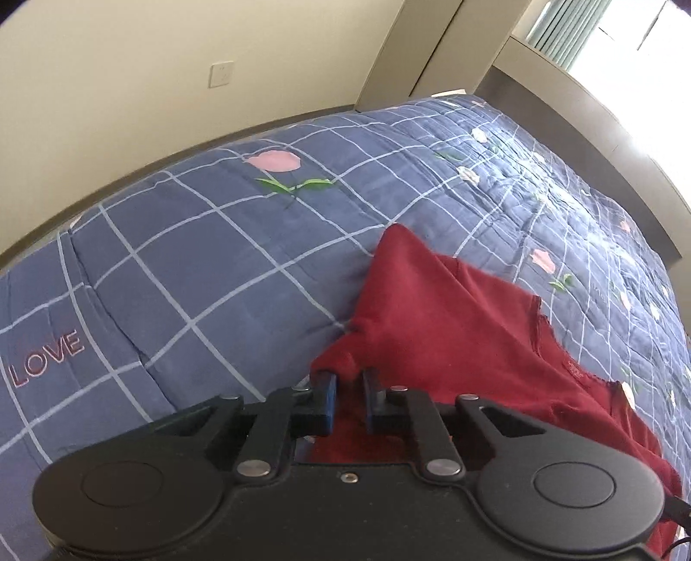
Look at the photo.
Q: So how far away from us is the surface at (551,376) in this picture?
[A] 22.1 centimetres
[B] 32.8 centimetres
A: [A] 22.1 centimetres
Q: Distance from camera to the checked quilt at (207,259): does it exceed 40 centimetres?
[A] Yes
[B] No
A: [B] No
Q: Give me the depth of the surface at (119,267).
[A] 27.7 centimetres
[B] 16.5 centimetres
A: [B] 16.5 centimetres
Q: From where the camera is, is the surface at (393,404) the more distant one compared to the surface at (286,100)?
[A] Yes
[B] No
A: [B] No
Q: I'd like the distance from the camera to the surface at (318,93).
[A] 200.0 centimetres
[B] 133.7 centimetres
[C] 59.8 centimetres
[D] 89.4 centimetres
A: [B] 133.7 centimetres
